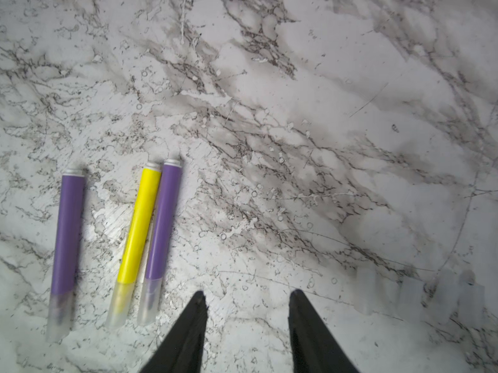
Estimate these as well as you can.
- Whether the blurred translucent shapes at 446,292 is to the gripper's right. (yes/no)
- Yes.
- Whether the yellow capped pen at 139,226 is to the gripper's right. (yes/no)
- No.
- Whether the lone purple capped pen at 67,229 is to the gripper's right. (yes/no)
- No.
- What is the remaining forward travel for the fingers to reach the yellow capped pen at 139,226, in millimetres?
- 86mm ahead.
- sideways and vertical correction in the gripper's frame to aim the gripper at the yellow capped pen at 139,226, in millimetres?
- The in-plane displacement from the gripper axis to the yellow capped pen at 139,226 amounts to 97mm to the left and 25mm down.
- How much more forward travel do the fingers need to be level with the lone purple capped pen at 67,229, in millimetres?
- 81mm more.
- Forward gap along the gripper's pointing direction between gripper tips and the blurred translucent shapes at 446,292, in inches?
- About 3.1in, forward only.
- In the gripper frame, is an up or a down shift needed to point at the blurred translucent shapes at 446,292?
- Move down.
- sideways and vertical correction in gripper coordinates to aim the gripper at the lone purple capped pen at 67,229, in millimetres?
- Move the gripper 156mm to the left and 25mm down.
